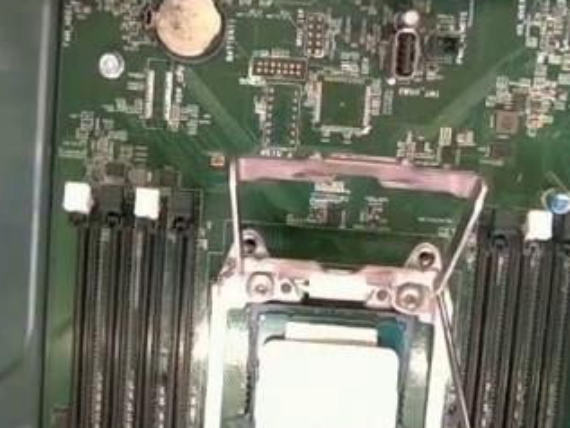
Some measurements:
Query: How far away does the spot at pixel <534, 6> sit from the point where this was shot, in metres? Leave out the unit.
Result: 0.219
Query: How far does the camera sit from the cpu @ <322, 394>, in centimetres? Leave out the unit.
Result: 22.4
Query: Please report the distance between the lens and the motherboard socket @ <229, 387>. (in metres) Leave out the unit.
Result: 0.232
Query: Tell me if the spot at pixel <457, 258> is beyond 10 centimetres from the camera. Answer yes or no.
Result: yes
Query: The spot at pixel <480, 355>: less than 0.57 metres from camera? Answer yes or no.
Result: yes
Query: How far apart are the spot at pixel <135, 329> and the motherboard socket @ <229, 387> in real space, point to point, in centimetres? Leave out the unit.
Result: 3.5
